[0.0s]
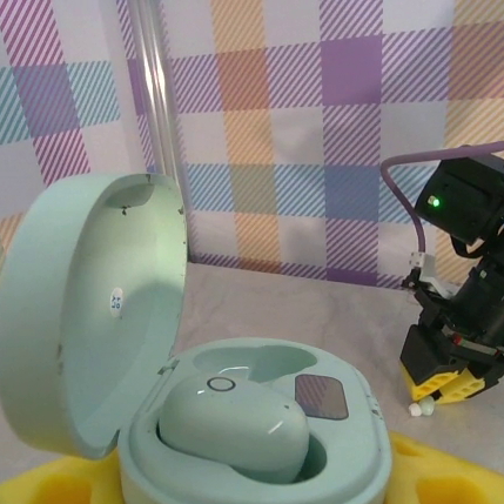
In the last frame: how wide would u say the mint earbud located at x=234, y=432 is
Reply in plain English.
The mint earbud located at x=234, y=432: about 1.4 centimeters.
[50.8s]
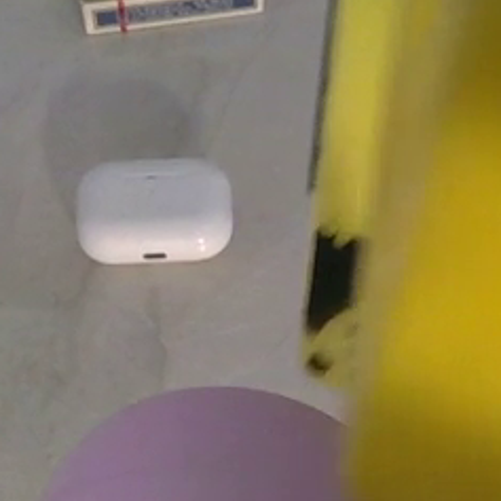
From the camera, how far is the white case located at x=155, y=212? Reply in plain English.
It's roughly 30.6 centimeters from the lens.
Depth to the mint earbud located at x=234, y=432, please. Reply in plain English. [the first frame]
7.0 centimeters or so.
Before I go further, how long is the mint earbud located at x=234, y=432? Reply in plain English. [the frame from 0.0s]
Estimated 2.4 centimeters.
